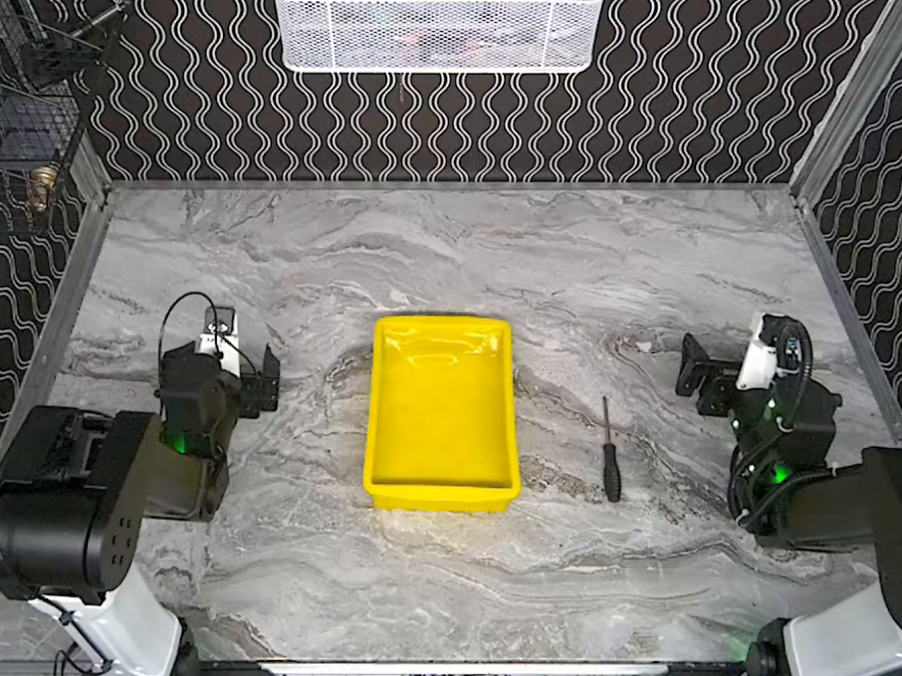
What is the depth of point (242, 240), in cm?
115.8
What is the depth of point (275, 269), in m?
1.122
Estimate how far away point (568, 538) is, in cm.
87.4
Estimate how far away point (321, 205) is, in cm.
121.0
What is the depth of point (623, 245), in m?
1.155
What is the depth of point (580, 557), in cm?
86.2
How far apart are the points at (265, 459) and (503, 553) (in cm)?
31.2
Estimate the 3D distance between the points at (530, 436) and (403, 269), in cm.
31.7
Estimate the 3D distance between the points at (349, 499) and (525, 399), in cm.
26.3
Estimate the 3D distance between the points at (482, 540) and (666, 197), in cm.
64.5
